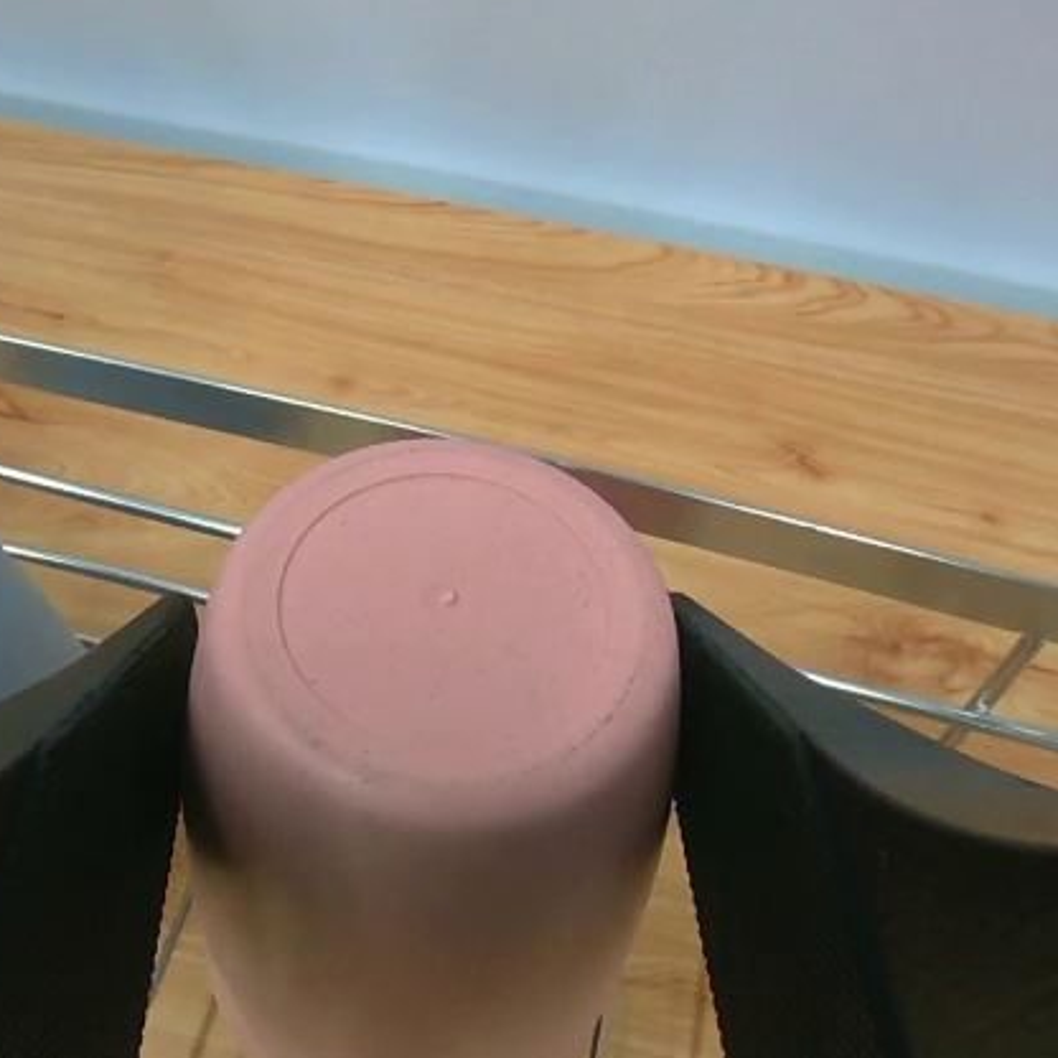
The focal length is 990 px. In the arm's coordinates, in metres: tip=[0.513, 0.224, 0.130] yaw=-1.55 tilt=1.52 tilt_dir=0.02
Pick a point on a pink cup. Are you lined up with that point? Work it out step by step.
Pink cup: at (436, 677)
Where the gripper would land if lowered vertically: (432, 636)
Offset right in the image ≈ 0.000 m
Offset up in the image ≈ -0.026 m
Image right, in the arm's axes = (cos(yaw), sin(yaw)) = (cos(-1.55), sin(-1.55)) = (0.021, -1.000)
Image up, in the arm's axes = (-sin(yaw), cos(yaw)) = (1.000, 0.021)
Move = offset right × image right + offset up × image up = 0.000 × (0.021, -1.000) + (-0.026) × (1.000, 0.021) = (-0.026, -0.001) m
Goal = tip + move = (0.513, 0.224) + (-0.026, -0.001) = (0.487, 0.223) m
Length of the move = √((-0.026)² + (-0.001)²) = 0.026 m
Lined up (within 0.02 m)? 0.026 ≥ 0.02, so no
